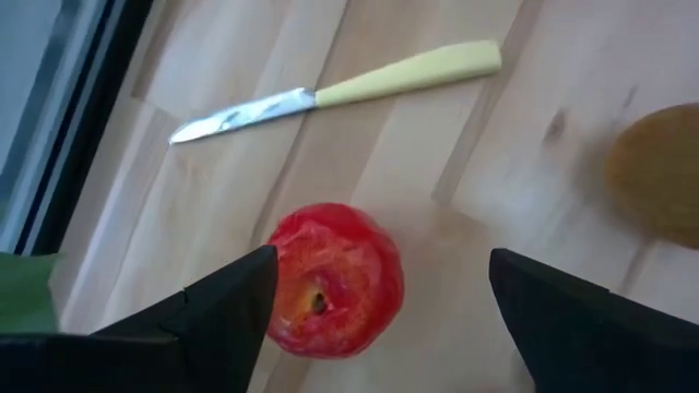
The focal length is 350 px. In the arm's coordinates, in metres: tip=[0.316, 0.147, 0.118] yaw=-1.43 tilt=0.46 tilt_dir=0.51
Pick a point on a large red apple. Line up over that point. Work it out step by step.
Large red apple: pixel (339, 299)
Spot straight below the gripper: (398, 247)
Offset right in the image ≈ -0.024 m
Offset up in the image ≈ -0.021 m
Image right, in the arm's axes = (cos(yaw), sin(yaw)) = (cos(-1.43), sin(-1.43)) = (0.140, -0.990)
Image up, in the arm's axes = (-sin(yaw), cos(yaw)) = (0.990, 0.140)
Move = offset right · image right + offset up · image up = -0.024 · (0.140, -0.990) + (-0.021) · (0.990, 0.140) = (-0.024, 0.021) m
Target = tip + move = (0.316, 0.147) + (-0.024, 0.021) = (0.292, 0.168) m
Distance to move = √((-0.024)² + 0.021²) = 0.032 m
Lined up before the move (within 0.02 m)? 0.032 ≥ 0.02, so no
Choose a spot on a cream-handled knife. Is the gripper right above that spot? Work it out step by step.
Cream-handled knife: pixel (452, 63)
Spot straight below the gripper: (398, 247)
Offset right in the image ≈ 0.032 m
Offset up in the image ≈ 0.103 m
Image right, in the arm's axes = (cos(yaw), sin(yaw)) = (cos(-1.43), sin(-1.43)) = (0.140, -0.990)
Image up, in the arm's axes = (-sin(yaw), cos(yaw)) = (0.990, 0.140)
Move = offset right · image right + offset up · image up = 0.032 · (0.140, -0.990) + 0.103 · (0.990, 0.140) = (0.106, -0.017) m
Target = tip + move = (0.316, 0.147) + (0.106, -0.017) = (0.422, 0.130) m
Distance to move = √(0.106² + (-0.017)²) = 0.107 m
Lined up (within 0.02 m)? 0.107 ≥ 0.02, so no
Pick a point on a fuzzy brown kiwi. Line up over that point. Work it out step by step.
Fuzzy brown kiwi: pixel (651, 164)
Spot straight below the gripper: (398, 247)
Offset right in the image ≈ 0.113 m
Offset up in the image ≈ 0.037 m
Image right, in the arm's axes = (cos(yaw), sin(yaw)) = (cos(-1.43), sin(-1.43)) = (0.140, -0.990)
Image up, in the arm's axes = (-sin(yaw), cos(yaw)) = (0.990, 0.140)
Move = offset right · image right + offset up · image up = 0.113 · (0.140, -0.990) + 0.037 · (0.990, 0.140) = (0.052, -0.107) m
Target = tip + move = (0.316, 0.147) + (0.052, -0.107) = (0.368, 0.040) m
Distance to move = √(0.052² + (-0.107)²) = 0.119 m
Lined up before the move (within 0.02 m)? 0.119 ≥ 0.02, so no
